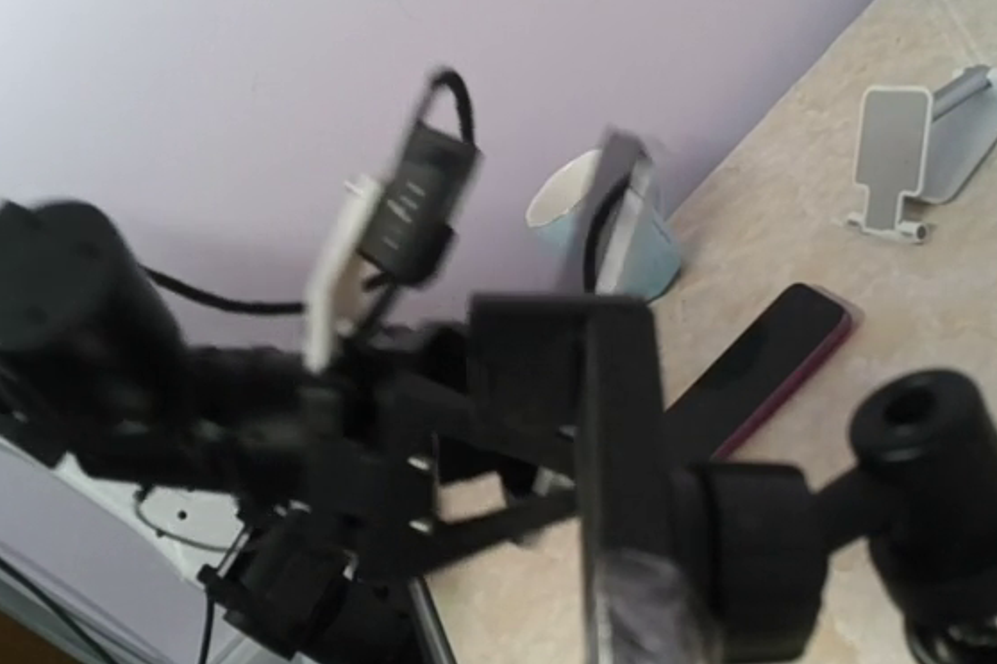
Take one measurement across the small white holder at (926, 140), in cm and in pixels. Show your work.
Physical span ≈ 8.3 cm
Opposite edges: (865, 100), (969, 176)
Span in pixels = √((969 - 865)² + (176 - 100)²) = 129 px
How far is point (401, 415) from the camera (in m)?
0.271
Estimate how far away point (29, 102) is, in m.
0.650
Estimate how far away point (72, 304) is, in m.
0.253
